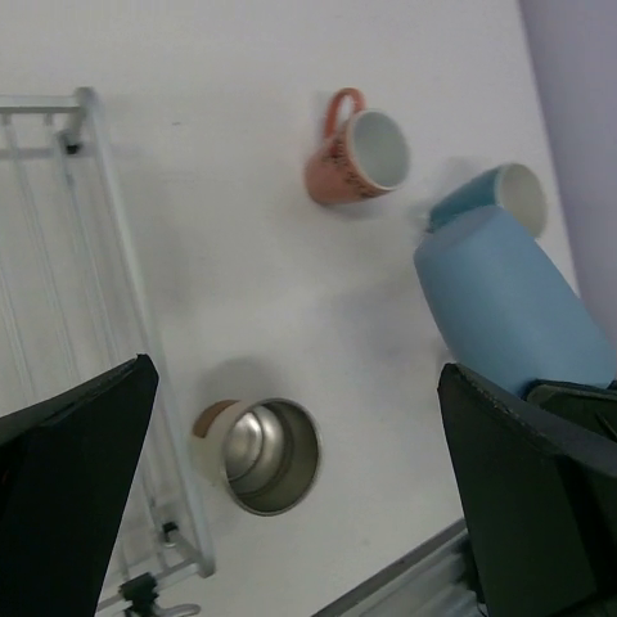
Suppose the image is cut down the middle and the two halves trade places. Would the part of the dish rack at (27,301) then sit in the right-hand half? -> yes
If paper is unrolled rightward across the image from beyond both, which of the salmon-pink mug at (375,154) or the blue cup at (510,187) vanishes under it first? -> the salmon-pink mug
Suppose the picture is rotated 270 degrees counterclockwise. Is the dish rack at (27,301) then in the top or bottom half? -> top
From the camera's perspective, if the gripper moves sideways to knock the salmon-pink mug at (375,154) aside, is the gripper side closest to the salmon-pink mug at (375,154) its left or right? -> right
